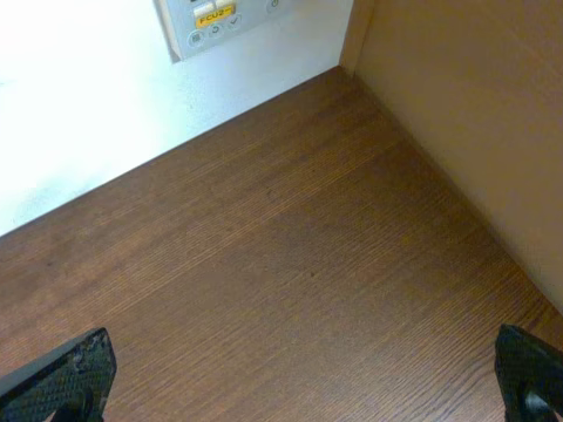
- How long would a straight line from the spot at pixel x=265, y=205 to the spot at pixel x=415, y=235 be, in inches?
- Approximately 7.2 in.
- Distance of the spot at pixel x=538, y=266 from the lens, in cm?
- About 42.8 cm.
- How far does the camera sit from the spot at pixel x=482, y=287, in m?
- Close to 0.426 m.
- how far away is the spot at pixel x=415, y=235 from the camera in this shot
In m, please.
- That's 0.448 m.
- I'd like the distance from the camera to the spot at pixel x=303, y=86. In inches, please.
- Depth: 20.8 in.
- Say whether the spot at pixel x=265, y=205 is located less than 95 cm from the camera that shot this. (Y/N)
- Y
